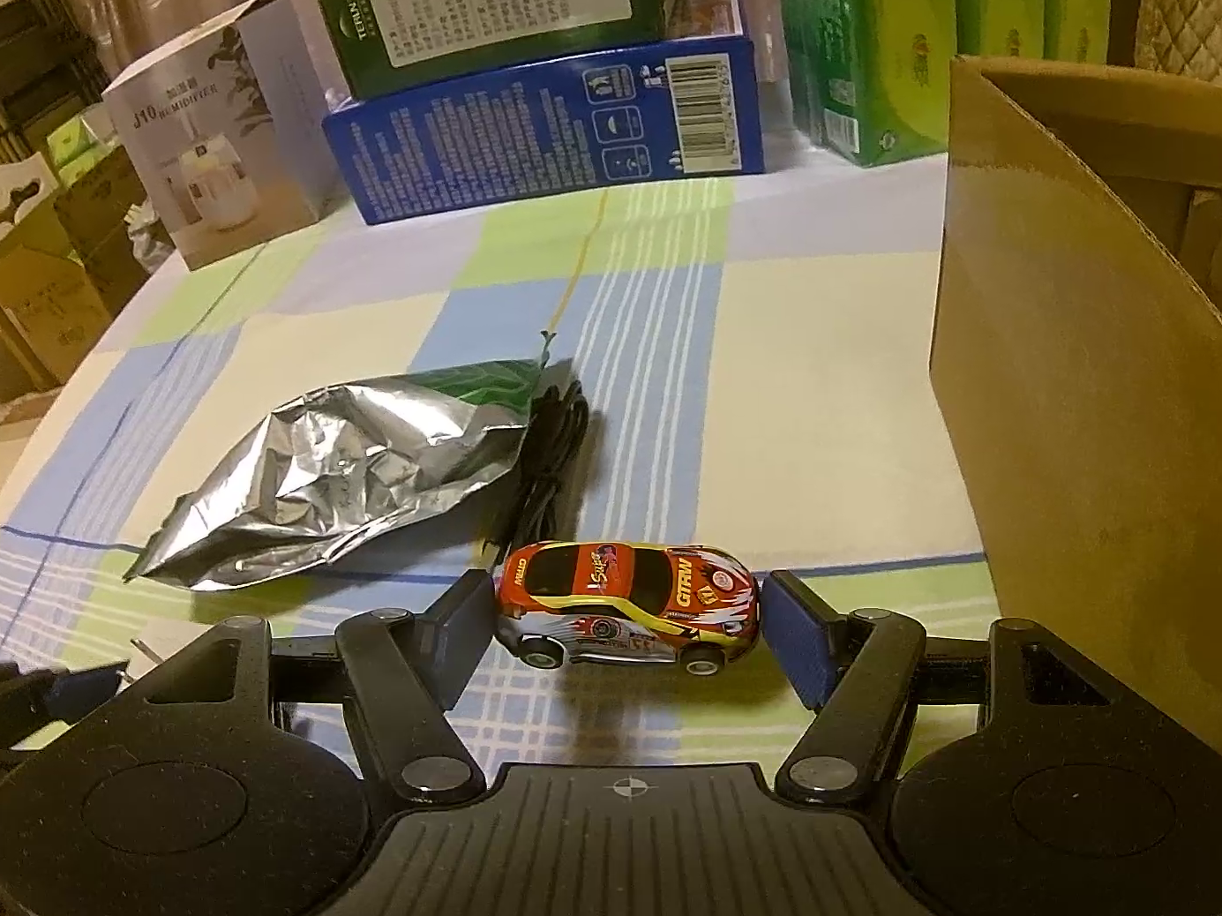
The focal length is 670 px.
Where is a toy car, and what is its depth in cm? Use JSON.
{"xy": [569, 601], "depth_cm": 12.9}
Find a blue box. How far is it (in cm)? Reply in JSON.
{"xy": [657, 111], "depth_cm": 35.5}
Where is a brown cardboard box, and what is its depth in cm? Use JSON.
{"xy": [1138, 406], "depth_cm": 8.9}
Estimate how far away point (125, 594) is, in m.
0.24
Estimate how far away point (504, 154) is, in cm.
38.3
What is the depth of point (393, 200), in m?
0.41
